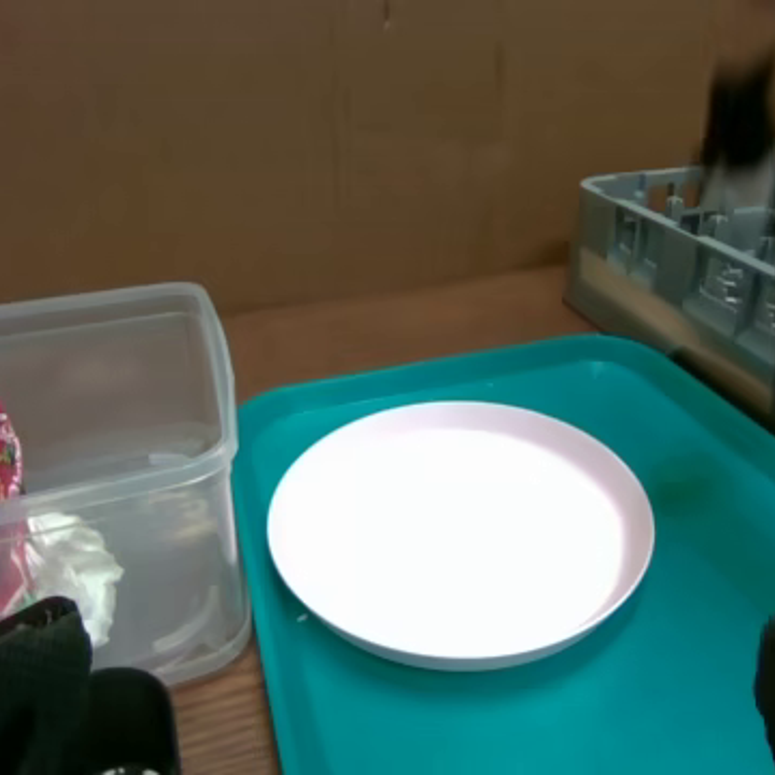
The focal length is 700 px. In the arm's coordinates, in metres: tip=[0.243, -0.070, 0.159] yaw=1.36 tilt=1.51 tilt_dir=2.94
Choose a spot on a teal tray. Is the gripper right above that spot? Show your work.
Teal tray: pixel (636, 702)
Spot straight below the gripper: below the image
Offset right in the image ≈ 0.083 m
Offset up in the image ≈ 0.112 m
Image right, in the arm's axes = (cos(yaw), sin(yaw)) = (cos(1.36), sin(1.36)) = (0.209, 0.978)
Image up, in the arm's axes = (-sin(yaw), cos(yaw)) = (-0.978, 0.209)
Move = offset right * image right + offset up * image up = 0.083 * (0.209, 0.978) + 0.112 * (-0.978, 0.209) = (-0.092, 0.105) m
New position = tip + move = (0.243, -0.070) + (-0.092, 0.105) = (0.151, 0.035) m
Length of the move = sqrt((-0.092)^2 + 0.105^2) = 0.140 m
Lined up (within 0.02 m)? 0.140 >= 0.02, so no
